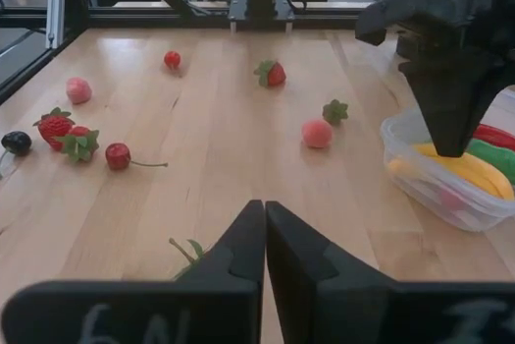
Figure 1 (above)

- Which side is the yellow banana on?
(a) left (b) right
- (b) right
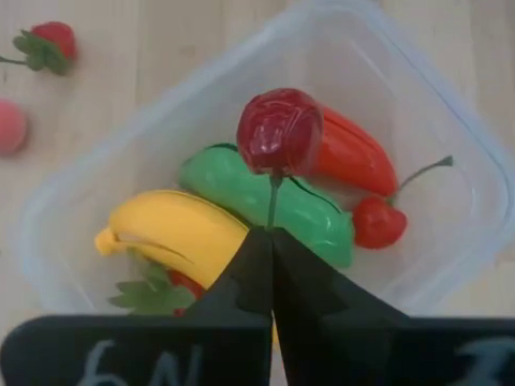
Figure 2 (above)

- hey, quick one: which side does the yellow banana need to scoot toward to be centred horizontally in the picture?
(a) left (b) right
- (b) right
